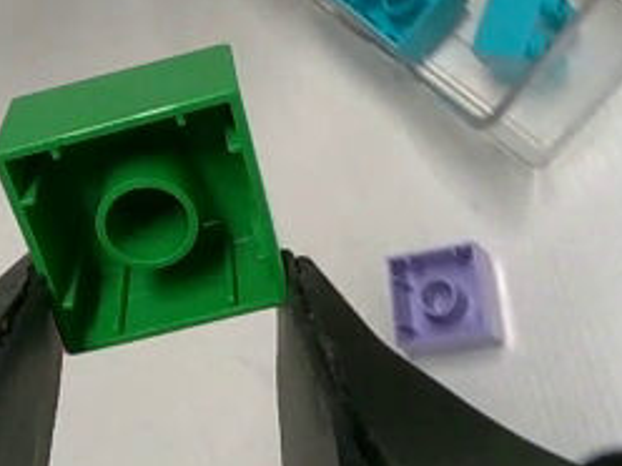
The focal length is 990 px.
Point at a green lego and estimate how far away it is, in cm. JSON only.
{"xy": [126, 169], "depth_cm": 13.1}
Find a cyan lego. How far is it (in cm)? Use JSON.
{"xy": [410, 6], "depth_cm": 36.8}
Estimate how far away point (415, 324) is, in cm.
33.6
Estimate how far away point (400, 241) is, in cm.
36.7
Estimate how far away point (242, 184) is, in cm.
13.9
